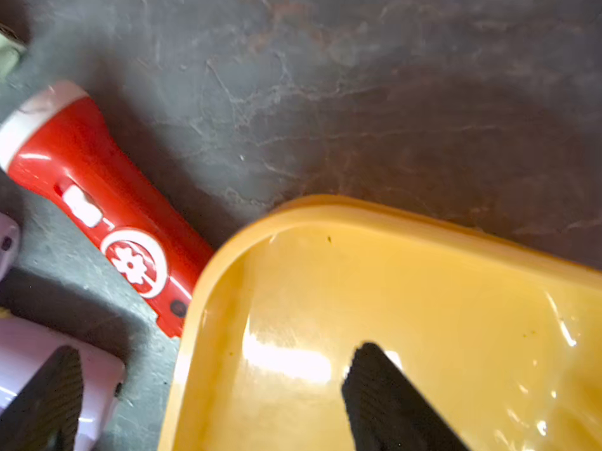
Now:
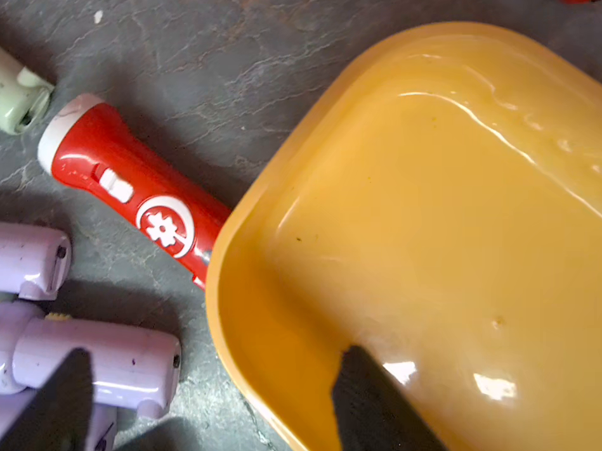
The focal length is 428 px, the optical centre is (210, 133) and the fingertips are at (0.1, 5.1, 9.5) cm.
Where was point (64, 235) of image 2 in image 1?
[13, 223]
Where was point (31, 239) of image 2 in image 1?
out of view
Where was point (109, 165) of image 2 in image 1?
[77, 181]
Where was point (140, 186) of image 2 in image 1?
[110, 213]
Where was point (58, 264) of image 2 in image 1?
[1, 257]
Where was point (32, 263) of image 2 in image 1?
out of view
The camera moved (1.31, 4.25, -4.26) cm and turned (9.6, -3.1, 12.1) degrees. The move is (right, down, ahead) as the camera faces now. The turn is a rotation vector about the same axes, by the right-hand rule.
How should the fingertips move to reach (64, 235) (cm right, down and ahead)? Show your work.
Match in image 1: (13, 223)
Lens distortion: small
With the camera's turn undone = (13, 223) rotated by (-9.6, 3.1, -12.1) degrees = (61, 337)
Parallax in y = 337 - 235 = 102 px
Pixels from centre = 337 - 133 = 204 px
Depth = (focal length * move down - pixels from centre * move ahead) / parallax = (428 * 4.25 - 204 * (-4.26)) / 102 = (1819 - (-869.04)) / 102 = 2688.04 / 102 = 26.4 cm
Right of the camera ≈ -9.0 cm
Down from the camera ≈ 5.9 cm
From the fingertips = (right, down, depth) - fingertips = (-9.0, 5.9, 26.4) - (0.1, 5.1, 9.5) = (-9.1, 0.8, 16.9) cm
If I closed now, would that point be between the fingertips? no
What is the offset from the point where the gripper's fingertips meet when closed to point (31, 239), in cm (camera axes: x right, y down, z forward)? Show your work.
Match in image 1: out of view, so can't triangulate
Depth ≈ 24.3 cm
Right of the camera ≈ -10.2 cm
Down from the camera ≈ 5.7 cm
From the fingertips = (right, down, depth) - fingertips = (-10.2, 5.7, 24.3) - (0.1, 5.1, 9.5) = (-10.3, 0.6, 14.8) cm
If I closed now, would that point be between the fingertips? no
